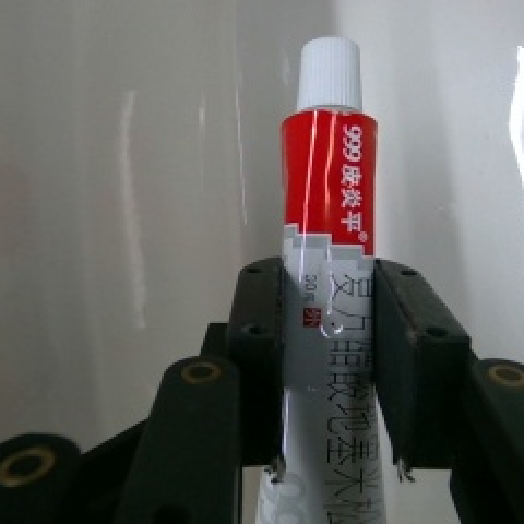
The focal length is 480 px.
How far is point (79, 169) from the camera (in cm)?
20.0
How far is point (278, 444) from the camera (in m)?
0.081
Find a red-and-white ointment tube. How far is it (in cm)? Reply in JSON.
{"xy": [326, 490], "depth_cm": 9.0}
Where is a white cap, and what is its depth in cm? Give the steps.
Location: (328, 73)
Opposite edges: (300, 74), (359, 74)
Span in pixels = 359 − 300 = 59 px
Real span ≈ 1.4 cm
Distance from the camera = focal length × real span / span in pixels = 480 × 1.4 / 59 = 11.4 cm
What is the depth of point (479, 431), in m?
0.065
